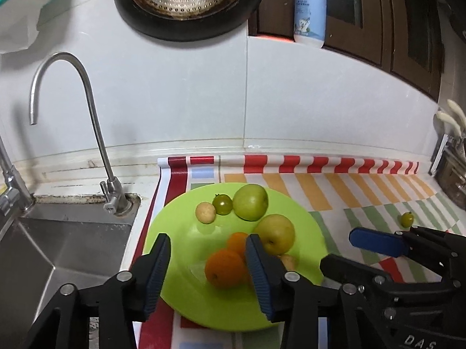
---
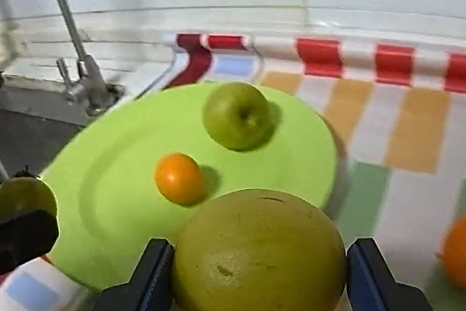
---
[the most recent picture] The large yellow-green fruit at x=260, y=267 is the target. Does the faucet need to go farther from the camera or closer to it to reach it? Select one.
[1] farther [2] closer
2

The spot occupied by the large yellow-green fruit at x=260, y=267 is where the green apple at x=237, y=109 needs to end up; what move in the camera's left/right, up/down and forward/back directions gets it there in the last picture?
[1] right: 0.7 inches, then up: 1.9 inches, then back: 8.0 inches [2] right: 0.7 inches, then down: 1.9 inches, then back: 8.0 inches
2

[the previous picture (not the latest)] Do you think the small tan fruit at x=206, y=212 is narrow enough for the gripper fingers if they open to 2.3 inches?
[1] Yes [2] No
1

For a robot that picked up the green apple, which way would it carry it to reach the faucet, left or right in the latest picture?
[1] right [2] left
2

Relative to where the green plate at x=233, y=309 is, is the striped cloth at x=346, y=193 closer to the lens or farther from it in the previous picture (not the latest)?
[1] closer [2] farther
2

